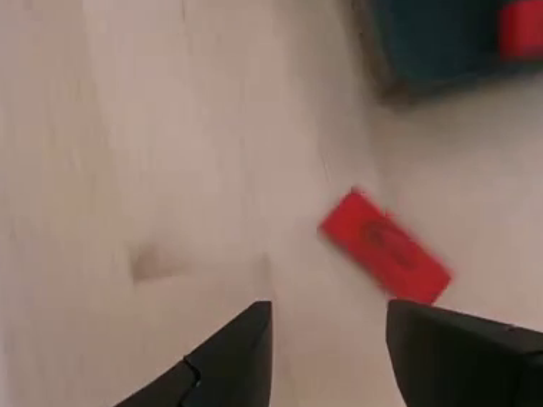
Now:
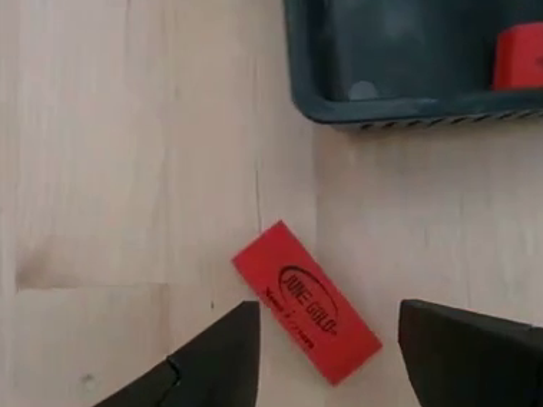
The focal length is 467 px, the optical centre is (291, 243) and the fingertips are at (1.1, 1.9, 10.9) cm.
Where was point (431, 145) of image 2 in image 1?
[457, 107]
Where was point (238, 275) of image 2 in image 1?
[327, 238]
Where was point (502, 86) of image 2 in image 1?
[509, 49]
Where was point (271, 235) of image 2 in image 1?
[349, 199]
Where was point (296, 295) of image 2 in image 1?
[377, 245]
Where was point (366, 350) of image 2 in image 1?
[442, 281]
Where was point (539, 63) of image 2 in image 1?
[537, 27]
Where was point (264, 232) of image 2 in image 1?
[343, 198]
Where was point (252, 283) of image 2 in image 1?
[339, 242]
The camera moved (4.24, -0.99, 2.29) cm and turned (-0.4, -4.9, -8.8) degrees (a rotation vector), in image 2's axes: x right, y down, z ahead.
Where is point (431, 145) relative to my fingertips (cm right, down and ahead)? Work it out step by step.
Same point in image 1: (457, 107)
Lens distortion: small
With the camera's turn undone = (457, 107) rotated by (0.4, 4.9, 8.8) degrees = (524, 130)
Shift in x = 524 - 431 = 93 px
Pixels from centre = 524 - 291 = 233 px
Depth = (focal length * move right - pixels from centre * move ahead) / shift = (467 * 4.24 - 233 * 2.29) / 93 = (1980.08 - 533.57) / 93 = 1446.51 / 93 = 15.6 cm
Right of the camera = (x - centre x) * depth / focal length = (431 - 291) * 15.6 / 467 = 4.7 cm
Down from the camera = (y - centre y) * depth / focal length = (145 - 243) * 15.6 / 467 = -3.3 cm
Offset = (right, down, depth) - fingertips = (4.7, -3.3, 15.6) - (1.1, 1.9, 10.9) = (3.6, -5.2, 4.7) cm
Is that point where the fingertips would close? no
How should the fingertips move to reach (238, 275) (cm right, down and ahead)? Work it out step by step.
Same point in image 1: (327, 238)
Lens distortion: small
With the camera's turn undone = (327, 238) rotated by (0.4, 4.9, 8.8) degrees = (368, 243)
Shift in x = 368 - 238 = 130 px
Pixels from centre = 368 - 291 = 77 px
Depth = (focal length * move right - pixels from centre * move ahead) / shift = (467 * 4.24 - 77 * 2.29) / 130 = (1980.08 - 176.33) / 130 = 1803.75 / 130 = 13.9 cm
Right of the camera = (x - centre x) * depth / focal length = (238 - 291) * 13.9 / 467 = -1.6 cm
Down from the camera = (y - centre y) * depth / focal length = (275 - 243) * 13.9 / 467 = 1.0 cm
Offset = (right, down, depth) - fingertips = (-1.6, 1.0, 13.9) - (1.1, 1.9, 10.9) = (-2.7, -0.9, 3.0) cm
Is that point where the fingertips would close? no
